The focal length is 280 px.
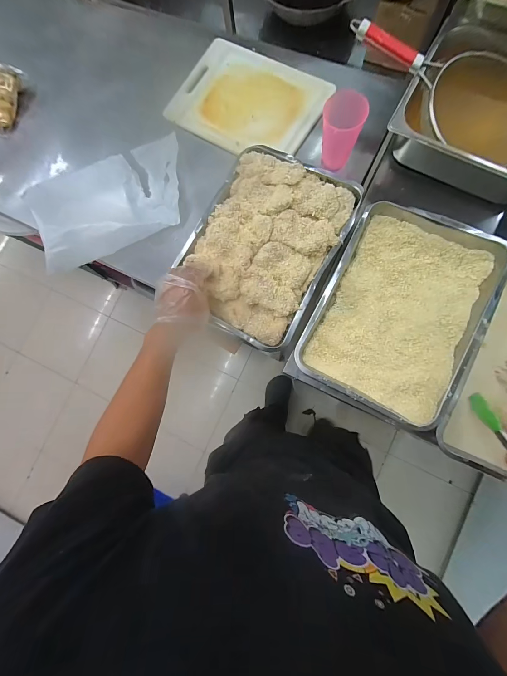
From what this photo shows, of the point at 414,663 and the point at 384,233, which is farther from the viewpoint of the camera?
the point at 384,233

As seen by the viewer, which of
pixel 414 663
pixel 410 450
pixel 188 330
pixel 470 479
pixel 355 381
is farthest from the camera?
pixel 410 450

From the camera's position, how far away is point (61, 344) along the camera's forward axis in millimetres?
1686

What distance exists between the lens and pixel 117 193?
65.7 cm

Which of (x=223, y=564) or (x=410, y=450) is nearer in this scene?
(x=223, y=564)

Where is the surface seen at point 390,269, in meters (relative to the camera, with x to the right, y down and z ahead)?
(0.278, -0.139, 0.565)

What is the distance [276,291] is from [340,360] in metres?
0.185

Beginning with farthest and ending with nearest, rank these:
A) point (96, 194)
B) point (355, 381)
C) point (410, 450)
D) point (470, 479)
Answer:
point (410, 450), point (470, 479), point (96, 194), point (355, 381)

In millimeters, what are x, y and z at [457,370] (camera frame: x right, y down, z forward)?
(364, 58, 495)

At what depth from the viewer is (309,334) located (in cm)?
55.7

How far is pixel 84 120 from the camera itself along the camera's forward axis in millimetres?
786

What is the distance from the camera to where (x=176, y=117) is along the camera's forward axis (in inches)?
26.37

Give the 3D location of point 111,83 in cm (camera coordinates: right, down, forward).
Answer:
(-39.3, -70.6, 77.0)

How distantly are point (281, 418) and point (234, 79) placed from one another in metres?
1.188

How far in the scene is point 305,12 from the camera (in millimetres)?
1354

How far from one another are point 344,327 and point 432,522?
4.556ft

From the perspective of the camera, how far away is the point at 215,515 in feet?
1.088

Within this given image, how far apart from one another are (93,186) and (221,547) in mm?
748

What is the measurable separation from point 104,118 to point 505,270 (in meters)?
1.061

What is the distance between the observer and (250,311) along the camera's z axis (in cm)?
55.8

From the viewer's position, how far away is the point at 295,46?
4.849ft

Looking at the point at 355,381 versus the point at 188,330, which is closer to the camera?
the point at 188,330

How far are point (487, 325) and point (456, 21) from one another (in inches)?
23.27
